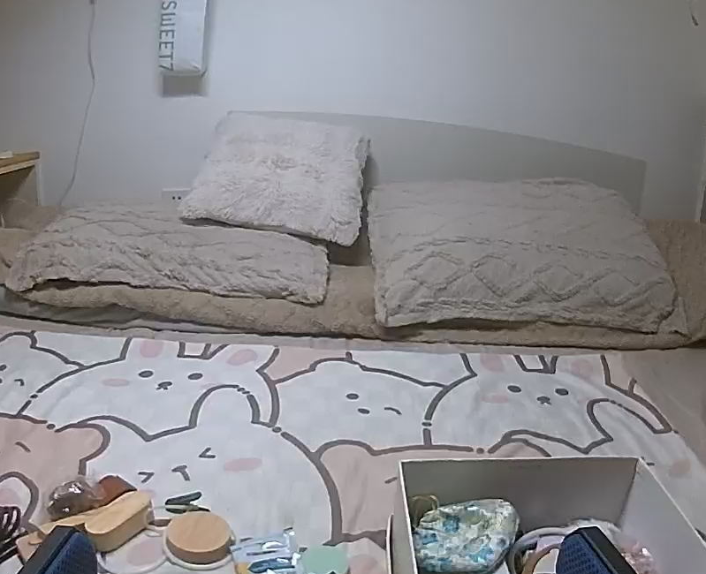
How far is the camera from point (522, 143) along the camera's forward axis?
4.553 ft

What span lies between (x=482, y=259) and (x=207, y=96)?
0.812 m

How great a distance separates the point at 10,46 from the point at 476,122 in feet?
4.345

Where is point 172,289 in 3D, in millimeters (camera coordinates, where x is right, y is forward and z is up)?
(-348, 1024, 2)

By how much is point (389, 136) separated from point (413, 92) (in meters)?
0.136

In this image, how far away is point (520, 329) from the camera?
3.425ft

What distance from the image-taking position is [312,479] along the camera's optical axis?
616 mm

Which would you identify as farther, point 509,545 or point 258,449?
point 258,449

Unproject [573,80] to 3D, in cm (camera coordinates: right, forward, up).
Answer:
(59.9, 134.1, 58.3)

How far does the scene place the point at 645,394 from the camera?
0.821m

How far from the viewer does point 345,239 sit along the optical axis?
1.171 m

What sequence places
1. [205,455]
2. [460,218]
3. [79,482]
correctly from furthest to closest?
[460,218] > [205,455] > [79,482]

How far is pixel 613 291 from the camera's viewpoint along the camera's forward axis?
41.59 inches

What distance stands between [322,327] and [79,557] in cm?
94.3

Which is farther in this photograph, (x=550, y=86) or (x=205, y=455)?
(x=550, y=86)

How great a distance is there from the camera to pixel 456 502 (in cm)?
49.4

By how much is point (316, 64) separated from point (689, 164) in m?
1.115

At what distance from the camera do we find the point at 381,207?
1266mm

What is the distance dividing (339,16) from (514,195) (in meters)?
0.628

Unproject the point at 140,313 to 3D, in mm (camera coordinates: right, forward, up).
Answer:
(-412, 1007, -42)

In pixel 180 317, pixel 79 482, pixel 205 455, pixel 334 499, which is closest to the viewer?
pixel 79 482

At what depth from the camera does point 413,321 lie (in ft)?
3.398

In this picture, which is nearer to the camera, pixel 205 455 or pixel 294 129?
pixel 205 455
